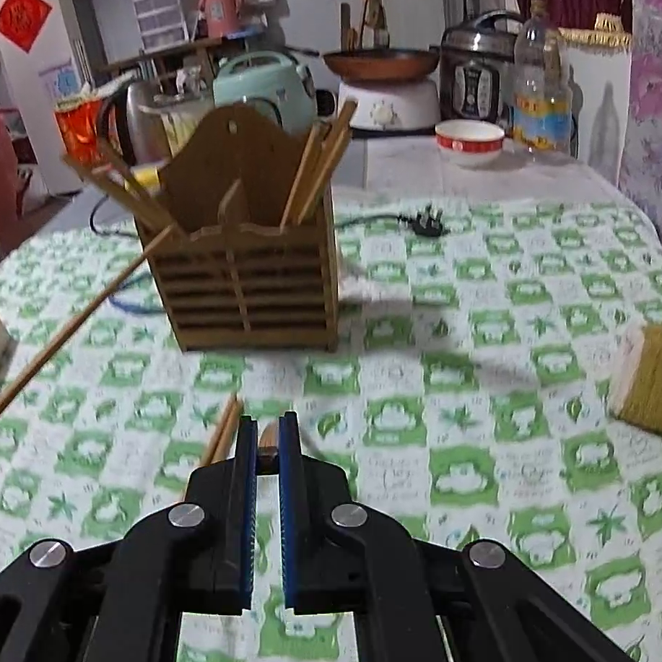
How wide does the brown wooden utensil holder at pixel (237,286) measure in cm?
=> 14.6 centimeters
Depth to the brown wooden utensil holder at pixel (237,286), please. Report lengths in cm.
=> 34.6 centimeters
camera to the bowl at pixel (466,142) distance pls
Report lengths in cm.
=> 61.0 centimeters
